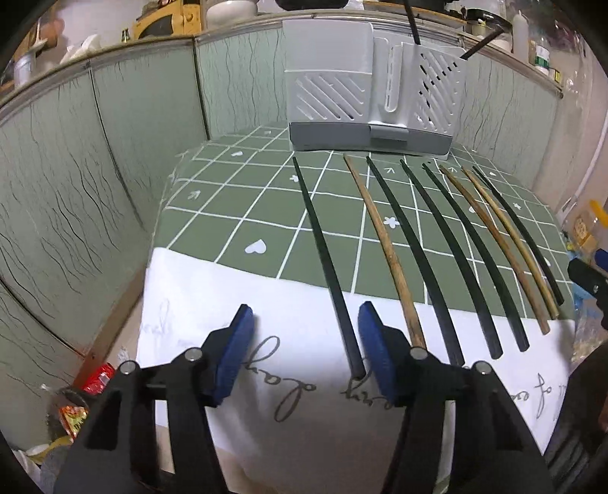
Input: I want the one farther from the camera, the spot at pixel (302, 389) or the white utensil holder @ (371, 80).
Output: the white utensil holder @ (371, 80)
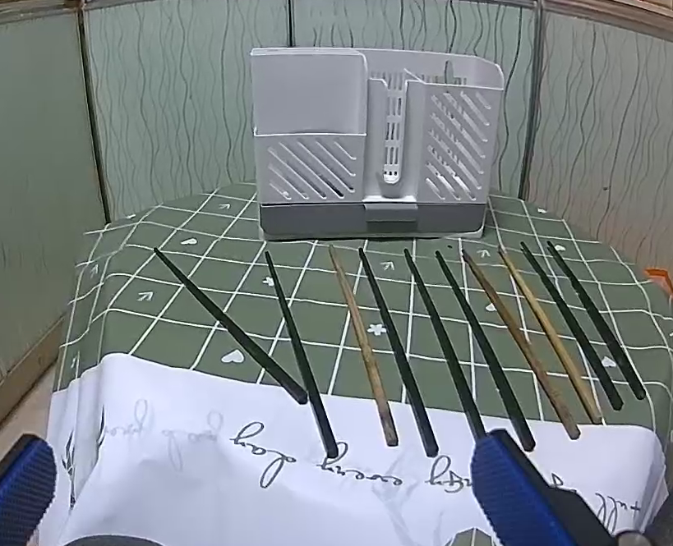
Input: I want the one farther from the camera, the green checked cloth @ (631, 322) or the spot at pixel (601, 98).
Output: the spot at pixel (601, 98)
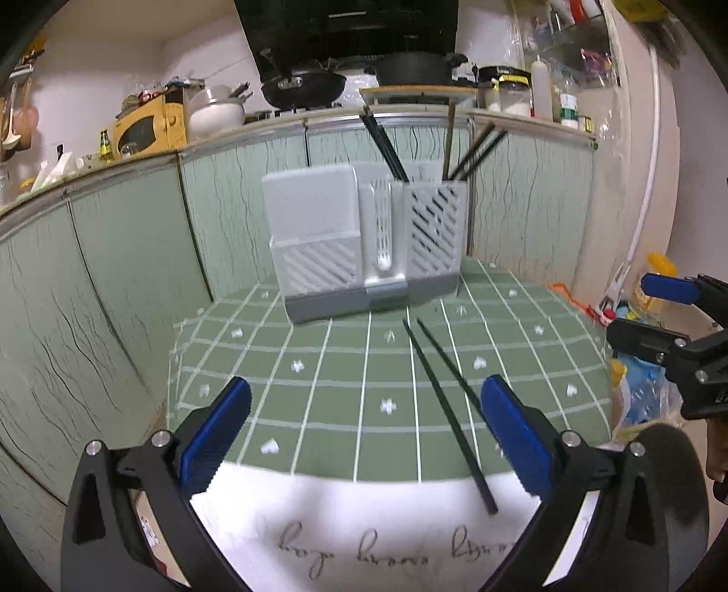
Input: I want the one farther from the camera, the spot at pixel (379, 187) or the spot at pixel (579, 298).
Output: the spot at pixel (579, 298)
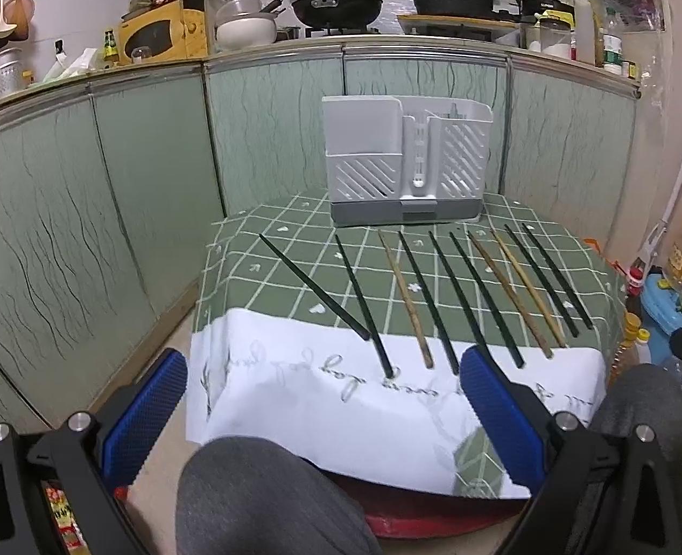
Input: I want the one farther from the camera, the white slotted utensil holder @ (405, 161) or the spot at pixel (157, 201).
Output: the spot at pixel (157, 201)
